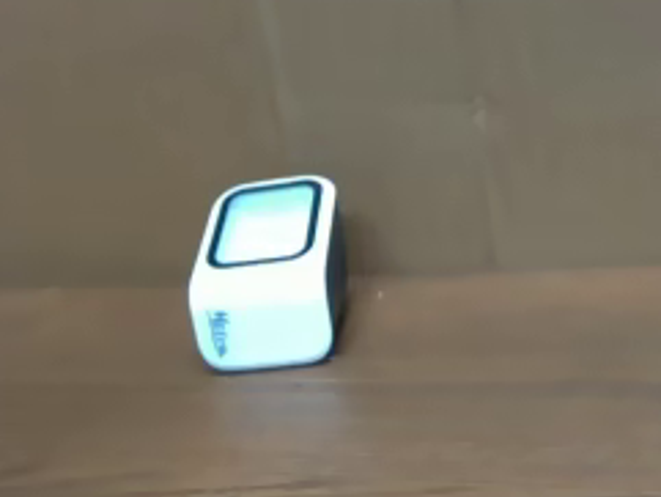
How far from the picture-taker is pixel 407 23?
1.996 ft

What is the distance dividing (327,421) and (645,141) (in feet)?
0.916

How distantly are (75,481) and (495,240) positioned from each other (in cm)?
33.1

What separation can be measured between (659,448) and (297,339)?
0.764 ft

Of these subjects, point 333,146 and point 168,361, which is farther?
point 333,146

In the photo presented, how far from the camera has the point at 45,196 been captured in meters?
0.781

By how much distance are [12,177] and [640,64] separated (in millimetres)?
522

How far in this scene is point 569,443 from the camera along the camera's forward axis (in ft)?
1.407

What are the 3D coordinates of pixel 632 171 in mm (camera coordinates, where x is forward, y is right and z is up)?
(590, 202, 51)

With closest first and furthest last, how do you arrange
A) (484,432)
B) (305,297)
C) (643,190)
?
(484,432)
(305,297)
(643,190)

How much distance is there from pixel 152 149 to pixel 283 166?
0.114 m

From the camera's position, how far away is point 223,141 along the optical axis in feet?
2.282

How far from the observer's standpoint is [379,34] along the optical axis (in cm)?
61.8

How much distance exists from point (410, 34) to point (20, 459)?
0.368 meters

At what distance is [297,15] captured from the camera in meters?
0.634

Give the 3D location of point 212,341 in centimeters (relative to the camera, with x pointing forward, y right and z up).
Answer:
(56.7, -7.4, -6.0)

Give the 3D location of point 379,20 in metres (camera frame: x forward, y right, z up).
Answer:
(0.615, 0.034, 0.153)

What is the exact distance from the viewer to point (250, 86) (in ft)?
2.195

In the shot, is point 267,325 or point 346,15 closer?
point 267,325

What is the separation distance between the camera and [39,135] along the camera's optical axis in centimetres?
75.8

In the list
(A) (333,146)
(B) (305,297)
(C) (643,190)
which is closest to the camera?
(B) (305,297)

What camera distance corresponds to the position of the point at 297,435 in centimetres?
48.9

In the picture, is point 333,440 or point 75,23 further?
point 75,23
